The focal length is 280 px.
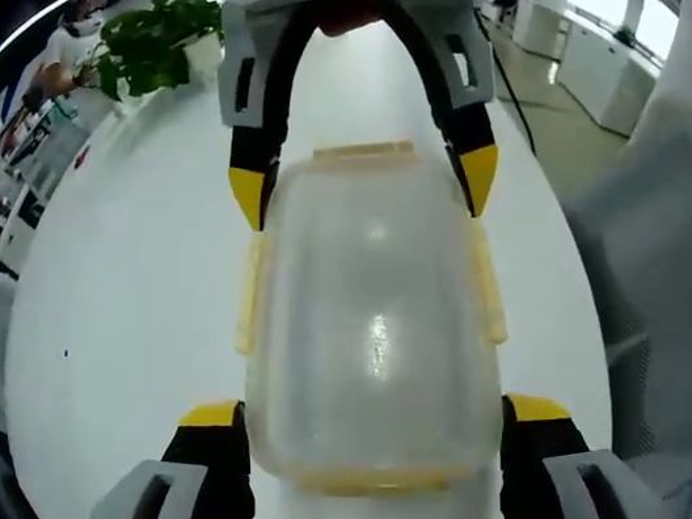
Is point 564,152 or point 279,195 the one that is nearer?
point 279,195

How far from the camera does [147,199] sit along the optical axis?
0.298 m

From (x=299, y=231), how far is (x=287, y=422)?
11.7 centimetres

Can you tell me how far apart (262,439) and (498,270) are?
19.6 cm

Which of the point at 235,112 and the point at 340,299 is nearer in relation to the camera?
the point at 235,112

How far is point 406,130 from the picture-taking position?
0.274m

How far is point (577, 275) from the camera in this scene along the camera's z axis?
0.173 meters

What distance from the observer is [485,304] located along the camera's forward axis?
14.3 cm

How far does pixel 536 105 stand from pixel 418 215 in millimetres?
2293

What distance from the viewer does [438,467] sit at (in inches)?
4.14

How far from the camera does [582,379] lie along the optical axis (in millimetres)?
136

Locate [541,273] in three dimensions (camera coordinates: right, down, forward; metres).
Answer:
(0.154, 0.009, 0.180)

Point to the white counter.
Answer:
(117,351)

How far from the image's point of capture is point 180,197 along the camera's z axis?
0.926 ft

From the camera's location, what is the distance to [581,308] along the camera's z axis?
16.0cm

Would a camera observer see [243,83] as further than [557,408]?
Yes

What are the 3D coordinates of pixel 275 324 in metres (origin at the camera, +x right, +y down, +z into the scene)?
(-0.041, 0.037, 0.155)

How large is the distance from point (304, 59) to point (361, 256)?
0.465 m
